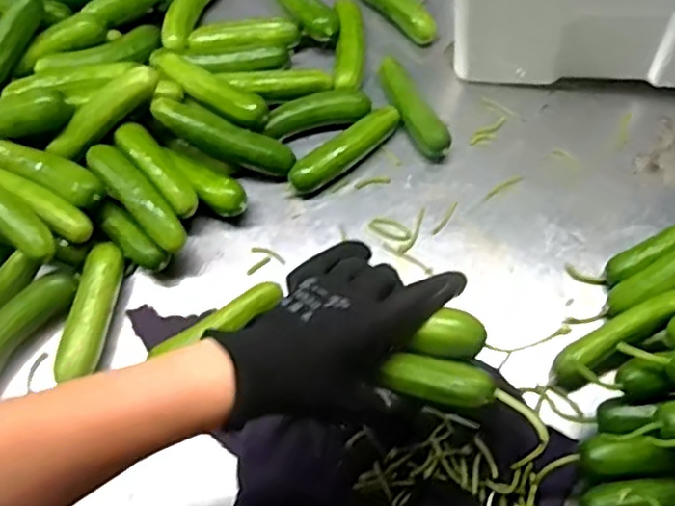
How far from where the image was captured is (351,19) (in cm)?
69.2

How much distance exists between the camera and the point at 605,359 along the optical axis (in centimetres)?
51.3

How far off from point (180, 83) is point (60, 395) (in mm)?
370

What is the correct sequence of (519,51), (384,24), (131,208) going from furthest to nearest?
(384,24) → (519,51) → (131,208)

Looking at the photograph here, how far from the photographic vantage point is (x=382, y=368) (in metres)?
0.402

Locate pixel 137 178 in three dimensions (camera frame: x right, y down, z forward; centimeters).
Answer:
(-17.0, -6.2, 58.4)

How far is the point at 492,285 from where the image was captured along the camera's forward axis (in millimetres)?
581

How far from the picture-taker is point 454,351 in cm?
40.6

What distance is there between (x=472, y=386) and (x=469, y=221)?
0.859ft

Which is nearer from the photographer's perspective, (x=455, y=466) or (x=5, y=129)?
(x=455, y=466)

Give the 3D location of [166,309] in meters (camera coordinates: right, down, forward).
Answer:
(-0.149, 0.052, 0.588)

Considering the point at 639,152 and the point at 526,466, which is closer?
the point at 526,466

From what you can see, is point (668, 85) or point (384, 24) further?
point (384, 24)

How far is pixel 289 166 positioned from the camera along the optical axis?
2.080 feet

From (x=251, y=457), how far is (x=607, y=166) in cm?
42.4

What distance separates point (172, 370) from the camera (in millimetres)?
367

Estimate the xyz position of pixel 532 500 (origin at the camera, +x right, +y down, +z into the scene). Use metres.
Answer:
(0.146, 0.186, 0.481)

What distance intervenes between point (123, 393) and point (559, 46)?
497 mm

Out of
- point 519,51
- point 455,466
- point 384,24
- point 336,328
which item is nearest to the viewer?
point 336,328

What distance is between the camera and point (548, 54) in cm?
63.6

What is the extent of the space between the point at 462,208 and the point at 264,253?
18.8 centimetres

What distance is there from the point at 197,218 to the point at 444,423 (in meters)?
0.289

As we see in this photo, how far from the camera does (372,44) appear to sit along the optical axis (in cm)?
71.9
